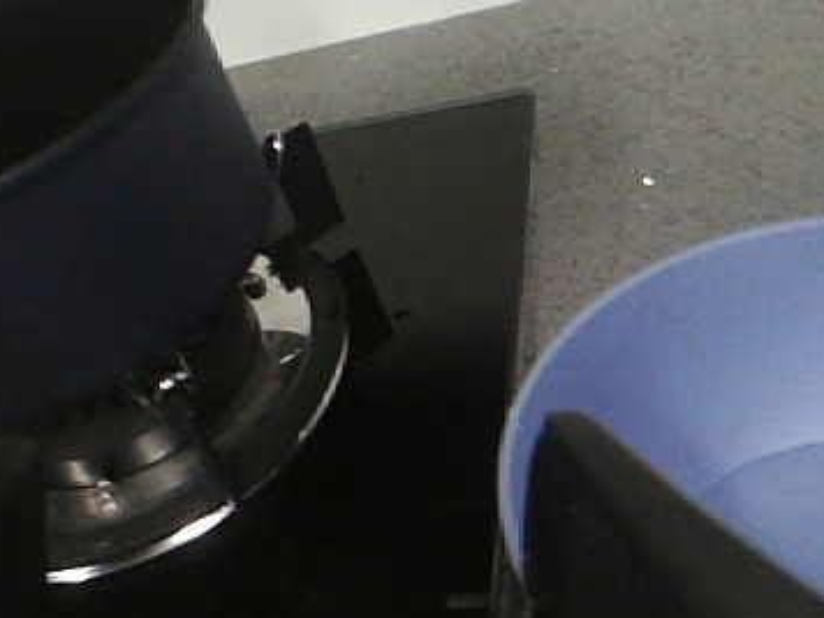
gripper advance to level with the blue bowl located at x=744, y=248:
17.5 centimetres
sideways offset of the pot located at x=75, y=248 from fingertips:
Left: 5.8 centimetres
the blue bowl located at x=744, y=248 left or right of hand:
Right
